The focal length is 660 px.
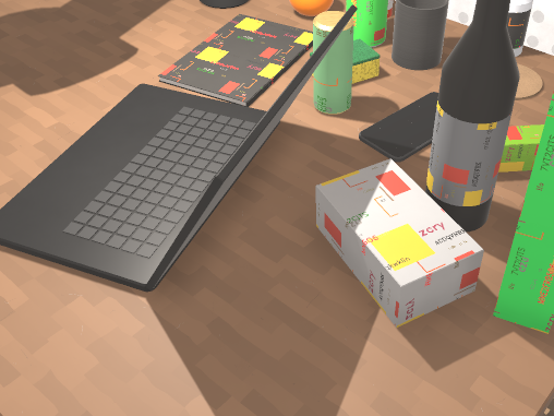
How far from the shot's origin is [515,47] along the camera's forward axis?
1001 millimetres

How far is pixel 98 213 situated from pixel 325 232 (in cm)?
25.9

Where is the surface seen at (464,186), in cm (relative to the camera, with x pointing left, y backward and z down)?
(-19.9, -68.9, -2.3)

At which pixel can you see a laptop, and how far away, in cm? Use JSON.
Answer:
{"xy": [142, 180], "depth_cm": 80.7}

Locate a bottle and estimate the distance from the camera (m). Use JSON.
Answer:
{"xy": [476, 102], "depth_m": 0.618}

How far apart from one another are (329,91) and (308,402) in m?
0.446

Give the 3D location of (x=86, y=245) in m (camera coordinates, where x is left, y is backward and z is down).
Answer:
(0.205, -0.732, 0.040)

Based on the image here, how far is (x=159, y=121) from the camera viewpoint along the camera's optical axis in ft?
2.951

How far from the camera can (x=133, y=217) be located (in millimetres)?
759

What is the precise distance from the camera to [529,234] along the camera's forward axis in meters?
0.561

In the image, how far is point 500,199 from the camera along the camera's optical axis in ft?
2.534

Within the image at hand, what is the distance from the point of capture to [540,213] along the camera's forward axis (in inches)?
21.35

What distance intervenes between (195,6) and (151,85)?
11.20 inches

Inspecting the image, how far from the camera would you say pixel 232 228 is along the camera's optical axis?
75.7cm

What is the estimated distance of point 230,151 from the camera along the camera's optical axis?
84.3 cm
